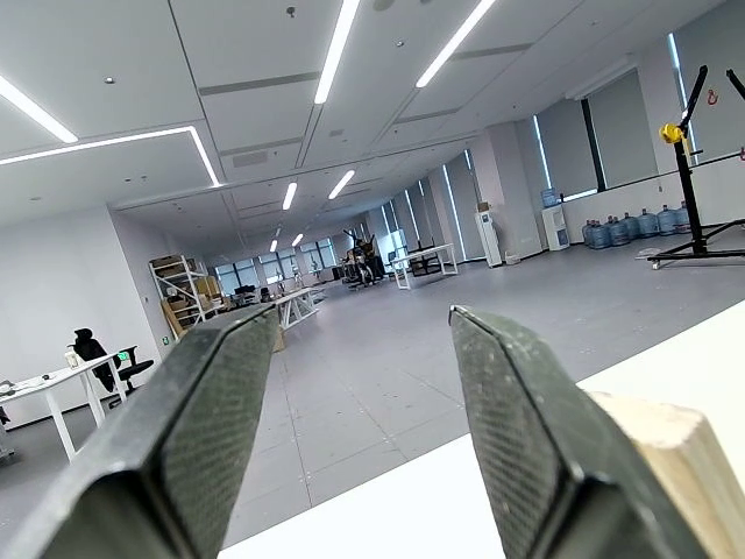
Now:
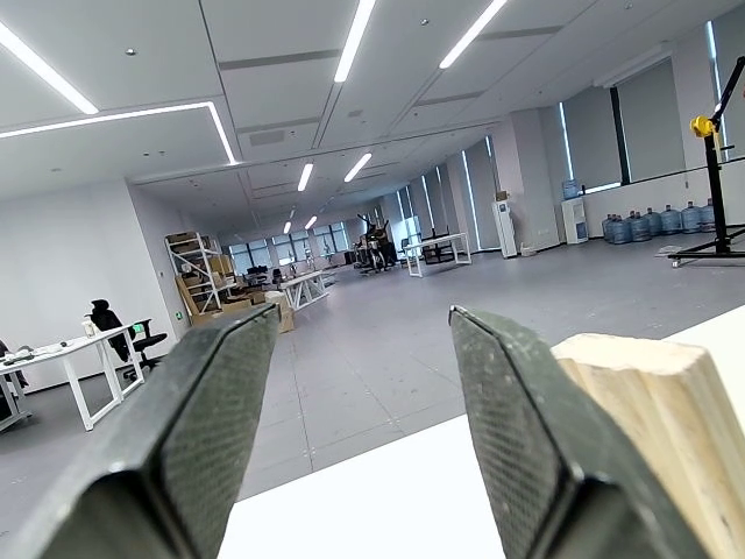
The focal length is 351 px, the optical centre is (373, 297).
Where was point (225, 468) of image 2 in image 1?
on the gripper
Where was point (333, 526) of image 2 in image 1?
out of view
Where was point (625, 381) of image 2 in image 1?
hidden
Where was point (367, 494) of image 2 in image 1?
[368, 530]
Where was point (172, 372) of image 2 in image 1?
on the gripper
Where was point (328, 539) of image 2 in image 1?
out of view
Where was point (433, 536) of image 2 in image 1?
out of view
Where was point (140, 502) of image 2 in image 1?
on the gripper
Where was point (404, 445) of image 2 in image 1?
[403, 473]
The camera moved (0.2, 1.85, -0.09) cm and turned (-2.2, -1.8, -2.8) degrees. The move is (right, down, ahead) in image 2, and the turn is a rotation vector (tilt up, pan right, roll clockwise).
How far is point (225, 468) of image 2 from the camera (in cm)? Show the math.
Same point in image 1: it moves with the camera, so can't triangulate
Depth by eye ≈ 6.8 cm
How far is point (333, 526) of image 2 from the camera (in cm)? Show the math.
Same point in image 1: out of view, so can't triangulate
Depth by eye ≈ 36.8 cm
